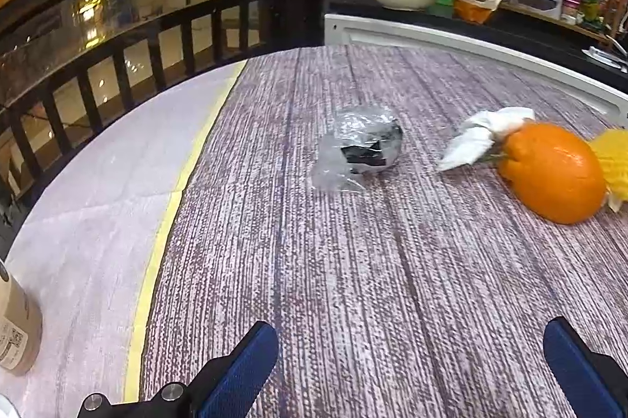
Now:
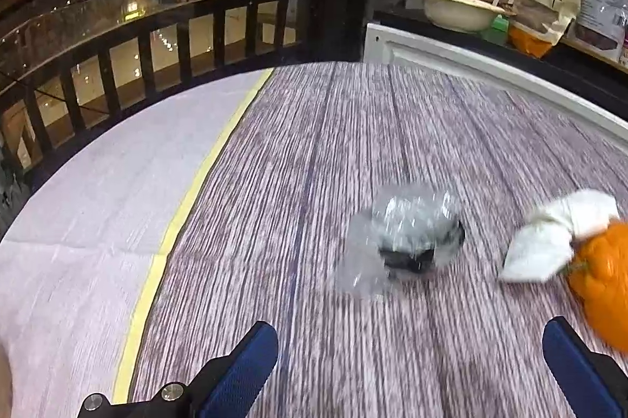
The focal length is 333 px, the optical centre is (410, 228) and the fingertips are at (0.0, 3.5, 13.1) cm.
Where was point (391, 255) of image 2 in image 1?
[350, 150]
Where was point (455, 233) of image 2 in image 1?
[396, 134]
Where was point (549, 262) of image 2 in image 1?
[473, 151]
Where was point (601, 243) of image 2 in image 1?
[517, 136]
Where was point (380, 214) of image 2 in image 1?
[339, 127]
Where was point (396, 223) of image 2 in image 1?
[350, 128]
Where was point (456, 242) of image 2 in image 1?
[397, 141]
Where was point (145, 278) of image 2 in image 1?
[165, 210]
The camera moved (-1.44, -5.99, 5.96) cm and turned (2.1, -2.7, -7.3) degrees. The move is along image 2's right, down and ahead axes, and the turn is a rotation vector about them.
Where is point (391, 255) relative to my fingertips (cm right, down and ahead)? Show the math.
Same point in image 1: (350, 150)
Lens distortion: small
Corrected for the turn = (350, 150) rotated by (-2.1, 2.7, 7.3) degrees = (376, 157)
Parallax in y = 157 - 255 = -98 px
Pixels from centre = 157 - 228 = -71 px
Depth = (focal length · move down - pixels from centre · move ahead) / parallax = (333 · (-5.99) - (-71) · 5.96) / (-98) = (-1994.67 - (-423.16)) / (-98) = -1571.51 / (-98) = 16.0 cm
Right of the camera = (x - centre x) · depth / focal length = (391 - 410) · 16.0 / 333 = -0.9 cm
Down from the camera = (y - centre y) · depth / focal length = (255 - 228) · 16.0 / 333 = 1.3 cm
Offset = (right, down, depth) - fingertips = (-0.9, 1.3, 16.0) - (0.0, 3.5, 13.1) = (-0.9, -2.2, 2.9) cm
Is that point where the fingertips would close? no
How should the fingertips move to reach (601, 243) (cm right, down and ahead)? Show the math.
Same point in image 1: (517, 136)
Lens distortion: too large to triangulate
Estimated depth ≈ 17.4 cm
Right of the camera ≈ 11.3 cm
Down from the camera ≈ 0.9 cm
Offset = (right, down, depth) - fingertips = (11.3, 0.9, 17.4) - (0.0, 3.5, 13.1) = (11.3, -2.6, 4.3) cm
Is that point where the fingertips would close? no
